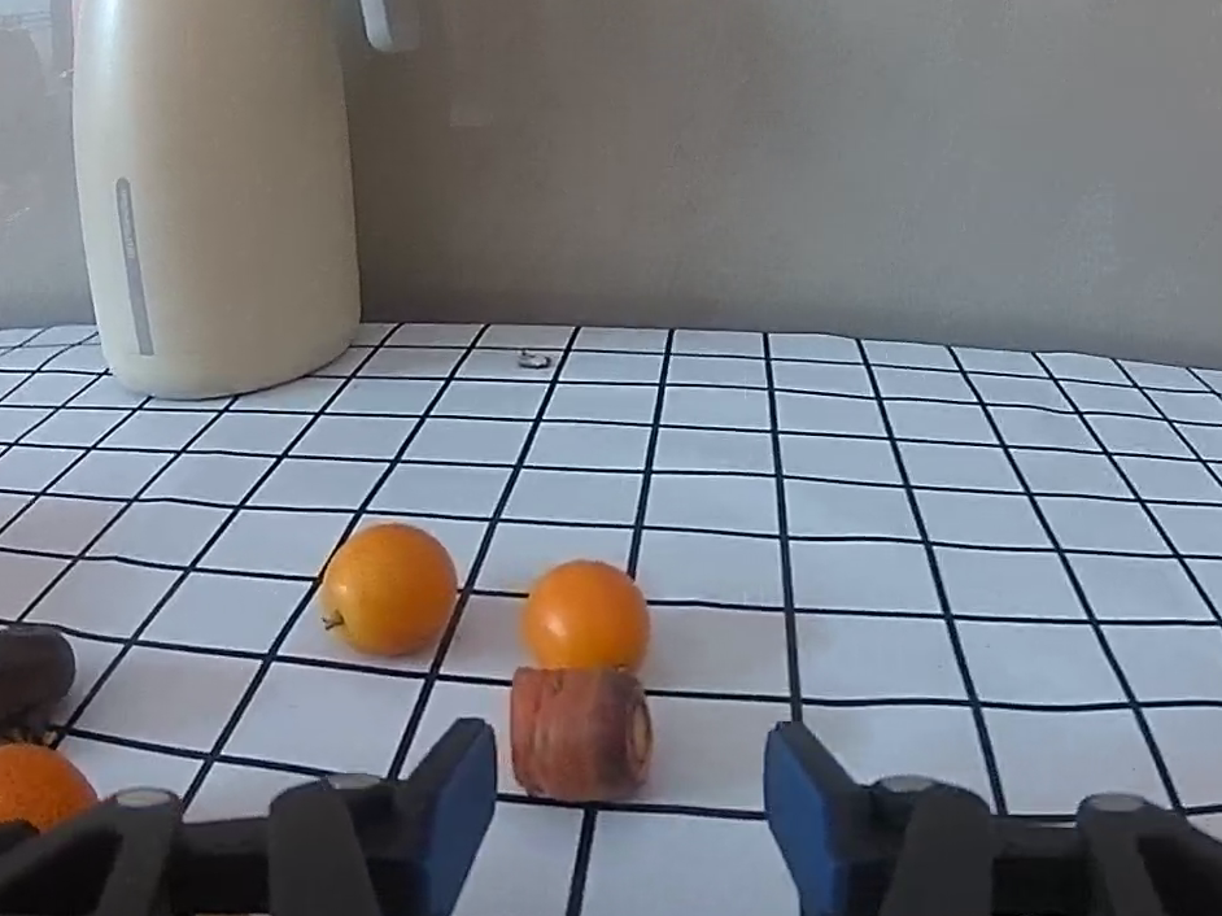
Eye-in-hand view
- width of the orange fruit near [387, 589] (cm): 3.5
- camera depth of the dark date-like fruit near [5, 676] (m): 0.203
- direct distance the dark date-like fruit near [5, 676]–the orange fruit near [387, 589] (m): 0.104
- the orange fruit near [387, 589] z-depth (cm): 24.1
